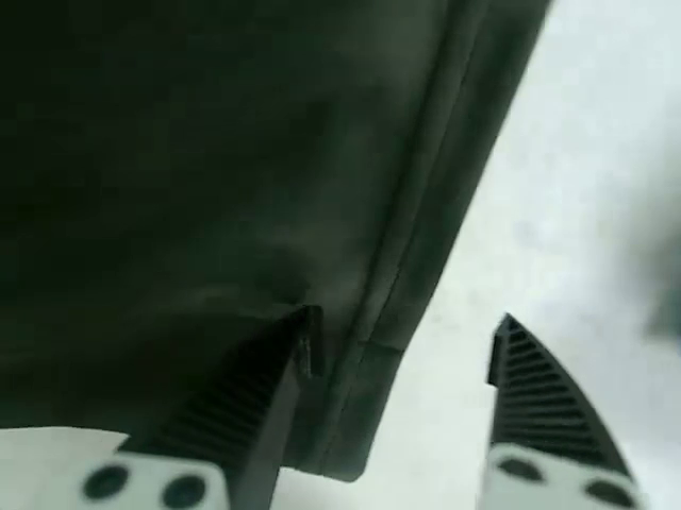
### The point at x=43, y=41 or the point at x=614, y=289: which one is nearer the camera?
the point at x=43, y=41

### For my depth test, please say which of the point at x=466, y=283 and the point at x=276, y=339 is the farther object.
the point at x=466, y=283

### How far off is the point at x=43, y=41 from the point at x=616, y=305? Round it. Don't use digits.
nineteen centimetres

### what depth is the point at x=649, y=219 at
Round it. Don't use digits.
fifteen centimetres

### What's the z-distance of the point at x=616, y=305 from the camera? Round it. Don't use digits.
sixteen centimetres

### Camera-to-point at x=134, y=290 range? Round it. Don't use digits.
fifteen centimetres

